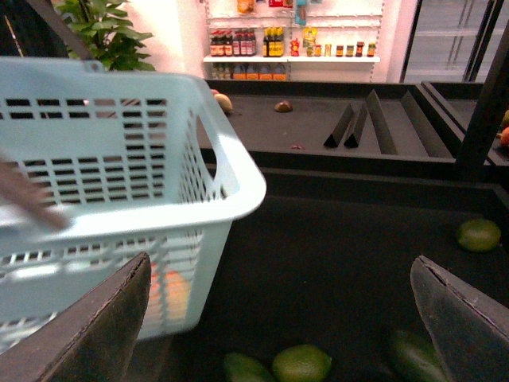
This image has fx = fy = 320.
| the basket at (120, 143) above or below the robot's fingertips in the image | above |
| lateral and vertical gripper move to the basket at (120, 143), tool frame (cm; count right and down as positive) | -18, 8 |
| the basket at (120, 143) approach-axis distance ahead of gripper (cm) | 30 |
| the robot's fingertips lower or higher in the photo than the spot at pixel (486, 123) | lower |
